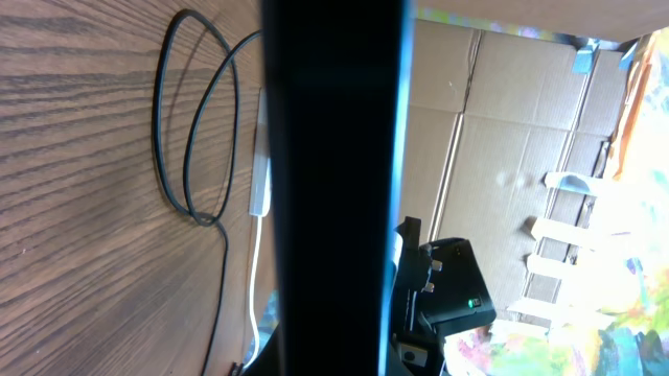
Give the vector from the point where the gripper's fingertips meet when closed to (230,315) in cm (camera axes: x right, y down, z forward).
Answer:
(-16.6, 16.9, 44.4)

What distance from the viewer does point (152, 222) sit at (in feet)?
0.845

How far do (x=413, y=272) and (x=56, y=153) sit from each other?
0.612ft

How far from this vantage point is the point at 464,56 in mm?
875

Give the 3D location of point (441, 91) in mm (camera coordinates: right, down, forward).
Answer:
(281, -257, 896)

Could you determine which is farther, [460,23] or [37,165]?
[460,23]

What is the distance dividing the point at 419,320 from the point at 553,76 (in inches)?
34.87

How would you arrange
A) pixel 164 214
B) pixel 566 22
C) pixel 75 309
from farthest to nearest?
pixel 566 22, pixel 164 214, pixel 75 309

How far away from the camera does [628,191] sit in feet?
3.063

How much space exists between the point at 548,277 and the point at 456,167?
0.444m

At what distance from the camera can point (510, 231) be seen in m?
0.975

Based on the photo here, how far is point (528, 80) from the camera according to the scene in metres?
0.882

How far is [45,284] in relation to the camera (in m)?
0.167

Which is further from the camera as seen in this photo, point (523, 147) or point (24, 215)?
point (523, 147)

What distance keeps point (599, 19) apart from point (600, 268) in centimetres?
69.5

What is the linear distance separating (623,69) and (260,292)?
41.73 inches

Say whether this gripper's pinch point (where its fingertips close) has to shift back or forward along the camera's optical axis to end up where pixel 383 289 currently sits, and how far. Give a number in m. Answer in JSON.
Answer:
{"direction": "back", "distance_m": 0.038}

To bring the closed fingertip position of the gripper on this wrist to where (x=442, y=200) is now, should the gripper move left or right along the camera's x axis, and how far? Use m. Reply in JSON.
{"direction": "right", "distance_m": 0.304}

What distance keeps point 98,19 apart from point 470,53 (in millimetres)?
882

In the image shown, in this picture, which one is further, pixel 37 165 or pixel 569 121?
pixel 569 121

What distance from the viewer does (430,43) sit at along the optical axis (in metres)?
0.871

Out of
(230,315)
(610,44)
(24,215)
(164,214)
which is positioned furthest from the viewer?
(610,44)

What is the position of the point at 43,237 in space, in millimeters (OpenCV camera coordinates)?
(-140, 23, 161)

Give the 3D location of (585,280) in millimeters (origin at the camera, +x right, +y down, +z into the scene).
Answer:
(745, 273, 1000)

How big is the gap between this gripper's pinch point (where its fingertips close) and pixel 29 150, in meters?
0.151

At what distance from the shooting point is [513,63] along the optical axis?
2.866ft

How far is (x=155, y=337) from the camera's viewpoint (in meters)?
0.293
